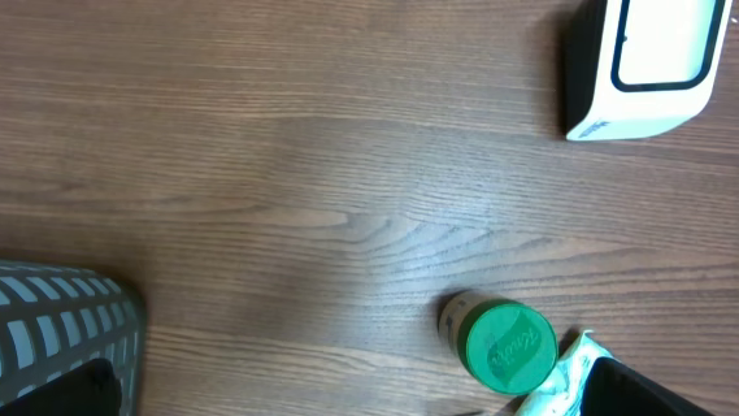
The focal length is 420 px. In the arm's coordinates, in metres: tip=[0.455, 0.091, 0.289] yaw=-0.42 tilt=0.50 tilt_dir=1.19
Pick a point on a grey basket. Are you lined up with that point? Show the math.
Grey basket: pixel (13, 320)
Going straight down, the gripper lands at: (328, 285)
Offset right in the picture ≈ -0.149 m
Offset up in the picture ≈ -0.005 m
Picture right, in the arm's axes = (cos(yaw), sin(yaw)) = (cos(-0.42), sin(-0.42)) = (0.913, -0.408)
Picture up, in the arm's axes = (-sin(yaw), cos(yaw)) = (0.408, 0.913)
Move = offset right · picture right + offset up · picture up = -0.149 · (0.913, -0.408) + (-0.005) · (0.408, 0.913) = (-0.138, 0.056) m
Target = tip + move = (0.455, 0.091) + (-0.138, 0.056) = (0.317, 0.147) m
Distance to move = √((-0.138)² + 0.056²) = 0.149 m
Lined up (within 0.02 m)? 0.149 ≥ 0.02, so no
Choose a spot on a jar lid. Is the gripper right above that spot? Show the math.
Jar lid: pixel (509, 346)
Going straight down, the gripper lands at: (328, 285)
Offset right in the picture ≈ 0.129 m
Offset up in the picture ≈ -0.034 m
Picture right, in the arm's axes = (cos(yaw), sin(yaw)) = (cos(-0.42), sin(-0.42)) = (0.913, -0.408)
Picture up, in the arm's axes = (-sin(yaw), cos(yaw)) = (0.408, 0.913)
Move = offset right · picture right + offset up · picture up = 0.129 · (0.913, -0.408) + (-0.034) · (0.408, 0.913) = (0.104, -0.084) m
Target = tip + move = (0.455, 0.091) + (0.104, -0.084) = (0.559, 0.007) m
Distance to move = √(0.104² + (-0.084)²) = 0.134 m
Lined up (within 0.02 m)? 0.134 ≥ 0.02, so no
